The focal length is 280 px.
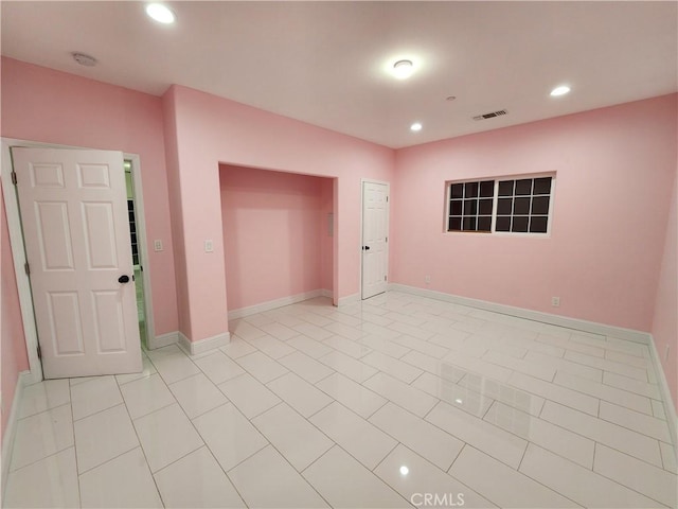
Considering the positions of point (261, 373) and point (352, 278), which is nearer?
point (261, 373)

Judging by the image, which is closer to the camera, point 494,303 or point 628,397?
point 628,397

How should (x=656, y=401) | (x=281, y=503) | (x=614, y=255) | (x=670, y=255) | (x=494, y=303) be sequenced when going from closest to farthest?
(x=281, y=503), (x=656, y=401), (x=670, y=255), (x=614, y=255), (x=494, y=303)

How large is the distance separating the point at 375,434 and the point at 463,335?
2094 millimetres

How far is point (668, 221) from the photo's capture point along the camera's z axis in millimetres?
3045

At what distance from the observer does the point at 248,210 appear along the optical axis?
4238mm

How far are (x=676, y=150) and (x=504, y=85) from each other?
204 cm

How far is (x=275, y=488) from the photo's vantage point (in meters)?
1.59

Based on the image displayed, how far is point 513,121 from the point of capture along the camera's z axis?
12.5ft

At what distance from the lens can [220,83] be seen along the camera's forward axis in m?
2.71

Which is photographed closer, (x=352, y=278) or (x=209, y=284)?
(x=209, y=284)

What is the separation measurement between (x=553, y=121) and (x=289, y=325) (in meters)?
4.44

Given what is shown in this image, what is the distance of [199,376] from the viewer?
2.67 m

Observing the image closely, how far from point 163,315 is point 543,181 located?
5.28 m

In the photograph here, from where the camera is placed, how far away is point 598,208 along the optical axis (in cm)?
347

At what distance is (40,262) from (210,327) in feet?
5.10

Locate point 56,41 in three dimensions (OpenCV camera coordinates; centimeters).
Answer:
(-209, -157, 207)

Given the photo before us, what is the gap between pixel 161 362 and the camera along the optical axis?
2947 millimetres

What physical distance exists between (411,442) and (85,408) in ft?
8.32

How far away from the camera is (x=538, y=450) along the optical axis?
184 cm

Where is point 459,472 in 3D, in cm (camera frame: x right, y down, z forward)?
(72, 130, 168)

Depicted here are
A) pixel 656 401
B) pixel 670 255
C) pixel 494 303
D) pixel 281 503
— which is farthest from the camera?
pixel 494 303

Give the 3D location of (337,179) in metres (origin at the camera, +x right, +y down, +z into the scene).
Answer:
(-0.02, -1.17, 4.40)
